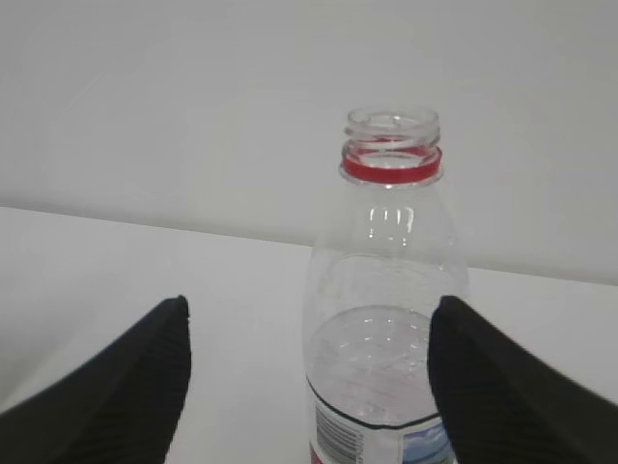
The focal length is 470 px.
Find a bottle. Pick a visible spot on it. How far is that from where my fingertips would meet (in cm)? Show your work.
Where the fingertips would meet: pixel (306, 313), depth ≈ 12.1 cm
Bottle: pixel (361, 372), depth ≈ 17.0 cm
Forward = object depth − fingertip depth = 17.0 − 12.1 = 4.9 cm
Right of the fingertips ≈ 1.9 cm
Down from the fingertips ≈ 3.1 cm
Total distance = √(forward² + right² + down²) = √(4.9² + 1.9² + 3.1²) = 6.1 cm
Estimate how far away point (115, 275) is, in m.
0.459
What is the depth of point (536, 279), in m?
0.430
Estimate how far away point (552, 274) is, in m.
0.445
